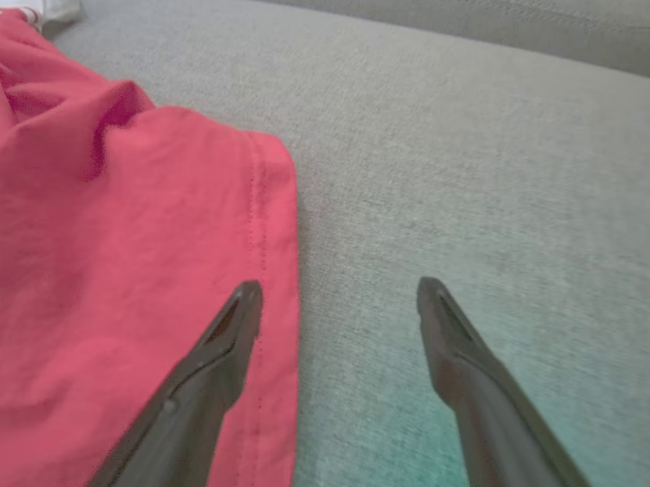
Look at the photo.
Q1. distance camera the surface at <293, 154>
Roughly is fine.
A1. 18 cm

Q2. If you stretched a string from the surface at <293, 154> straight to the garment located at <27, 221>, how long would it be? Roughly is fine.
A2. 11 cm

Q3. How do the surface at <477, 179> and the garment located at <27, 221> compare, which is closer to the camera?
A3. The garment located at <27, 221>

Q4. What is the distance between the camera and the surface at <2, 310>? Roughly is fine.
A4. 13 cm

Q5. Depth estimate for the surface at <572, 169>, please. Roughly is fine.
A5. 18 cm

